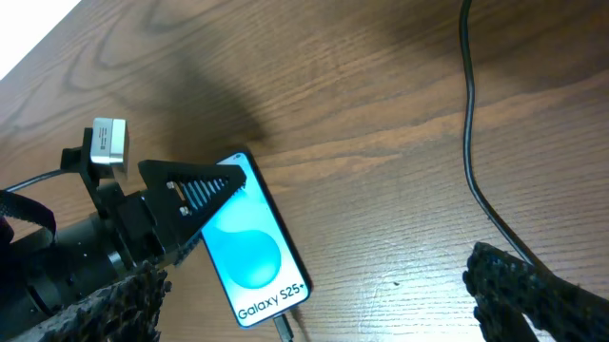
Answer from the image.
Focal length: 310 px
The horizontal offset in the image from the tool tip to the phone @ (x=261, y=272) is 4.0 cm to the left.
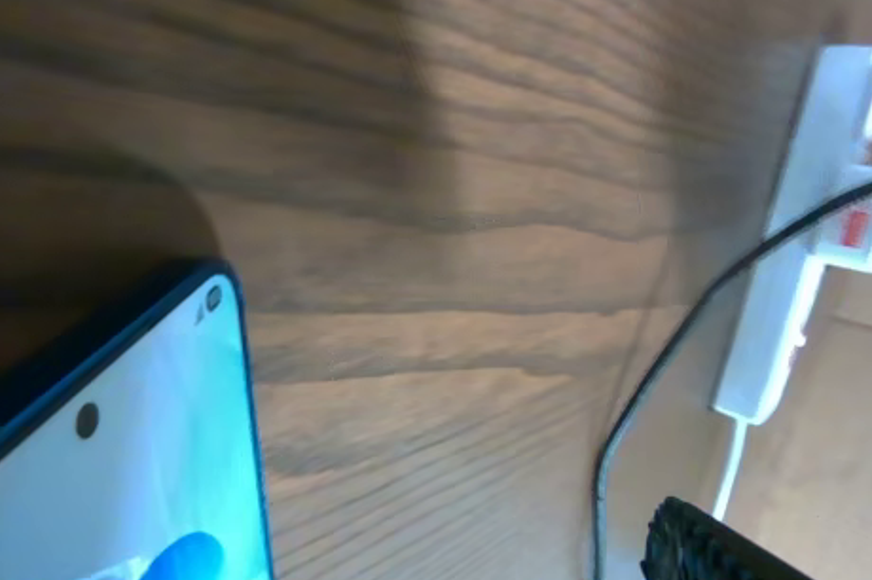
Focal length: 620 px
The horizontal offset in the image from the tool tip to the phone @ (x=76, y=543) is 3.9 cm to the left.
